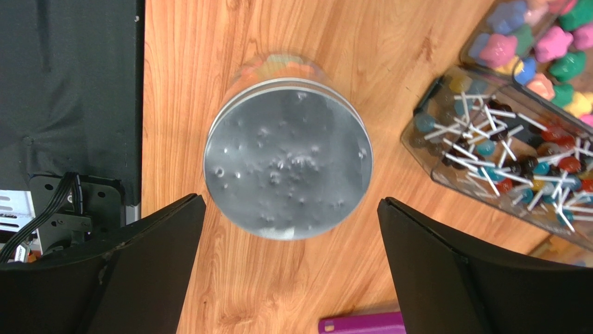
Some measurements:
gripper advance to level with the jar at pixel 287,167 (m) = 0.011
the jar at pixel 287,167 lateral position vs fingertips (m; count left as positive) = 0.002
